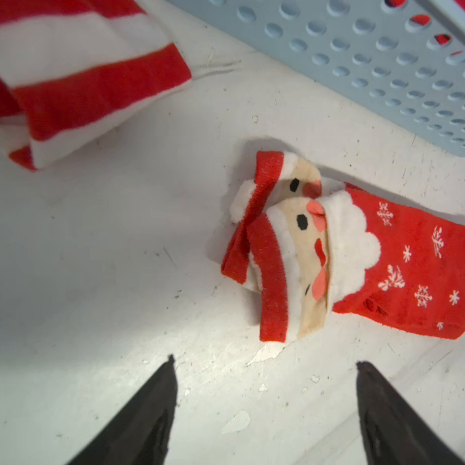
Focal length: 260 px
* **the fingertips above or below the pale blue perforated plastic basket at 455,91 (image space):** below
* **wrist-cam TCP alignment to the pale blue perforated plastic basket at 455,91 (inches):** 3.9 to the right, then 3.4 up
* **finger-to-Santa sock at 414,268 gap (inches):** 5.6
